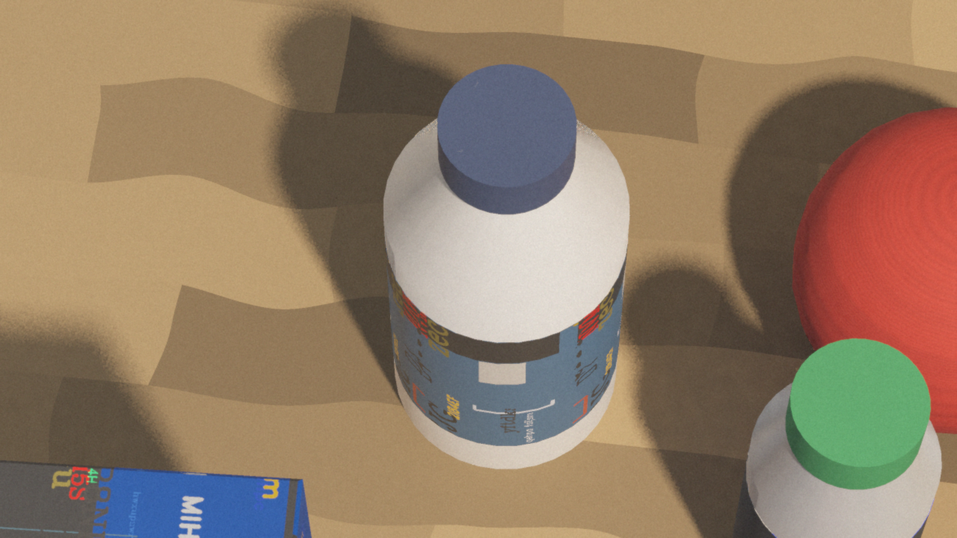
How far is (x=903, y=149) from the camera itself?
2.374 feet

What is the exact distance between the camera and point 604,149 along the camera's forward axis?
0.697 meters

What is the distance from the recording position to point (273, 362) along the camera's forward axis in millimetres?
774

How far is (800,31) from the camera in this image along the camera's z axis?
2.675 ft

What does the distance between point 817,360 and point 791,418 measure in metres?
0.014

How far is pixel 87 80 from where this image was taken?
810 mm

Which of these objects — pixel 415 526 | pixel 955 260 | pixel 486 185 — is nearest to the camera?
pixel 486 185

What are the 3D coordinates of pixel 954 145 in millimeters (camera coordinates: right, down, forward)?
(111, -29, 720)

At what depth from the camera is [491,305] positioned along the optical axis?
0.680 m

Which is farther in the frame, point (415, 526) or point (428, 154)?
point (415, 526)

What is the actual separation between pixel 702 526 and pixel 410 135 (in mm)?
131

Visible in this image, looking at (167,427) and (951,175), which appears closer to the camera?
(951,175)

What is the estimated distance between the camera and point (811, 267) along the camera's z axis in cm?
73.0

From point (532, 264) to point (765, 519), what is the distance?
3.09 inches

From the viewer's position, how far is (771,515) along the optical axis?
68.3 centimetres

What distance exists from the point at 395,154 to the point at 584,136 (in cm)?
12.0

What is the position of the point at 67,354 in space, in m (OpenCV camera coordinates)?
(-0.104, 0.022, 0.776)

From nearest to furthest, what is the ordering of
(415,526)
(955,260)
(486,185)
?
(486,185)
(955,260)
(415,526)

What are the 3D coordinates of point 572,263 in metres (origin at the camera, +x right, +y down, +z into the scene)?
(0.021, -0.001, 0.679)

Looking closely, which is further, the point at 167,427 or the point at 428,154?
the point at 167,427

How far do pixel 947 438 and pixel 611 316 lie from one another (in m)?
0.104

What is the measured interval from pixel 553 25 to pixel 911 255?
0.147 meters

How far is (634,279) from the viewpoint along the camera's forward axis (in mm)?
784
